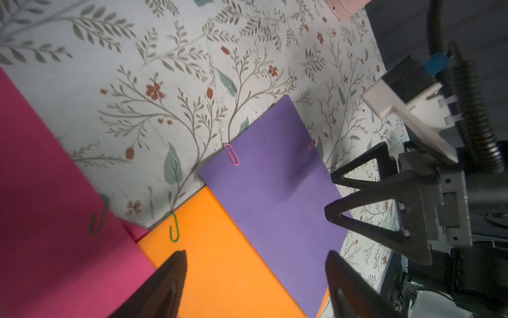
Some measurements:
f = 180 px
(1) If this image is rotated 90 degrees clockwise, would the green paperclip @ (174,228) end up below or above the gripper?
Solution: Above.
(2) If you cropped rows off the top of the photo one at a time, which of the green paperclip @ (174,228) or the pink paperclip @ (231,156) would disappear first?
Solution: The pink paperclip.
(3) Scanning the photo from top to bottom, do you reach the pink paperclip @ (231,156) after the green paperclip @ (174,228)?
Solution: No.
